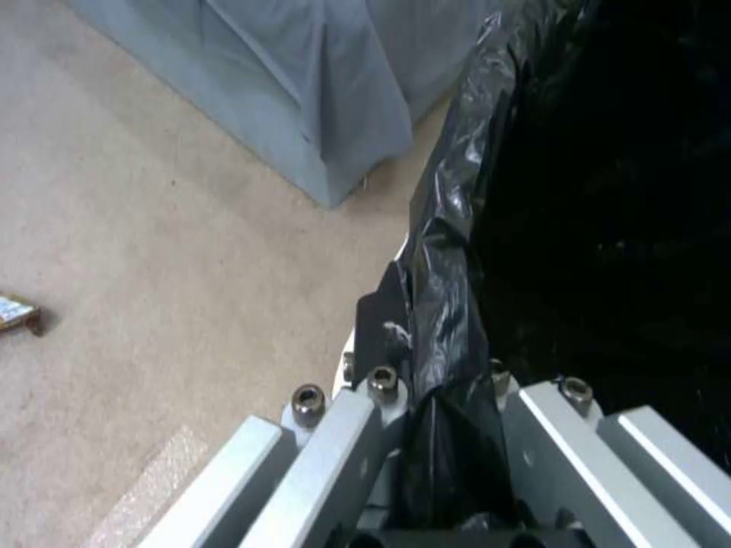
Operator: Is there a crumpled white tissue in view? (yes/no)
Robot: No.
Operator: Who's farther from the camera here, the surface at (426, 39) or the glossy black bag liner seen at (445, 304)?
Robot: The surface at (426, 39).
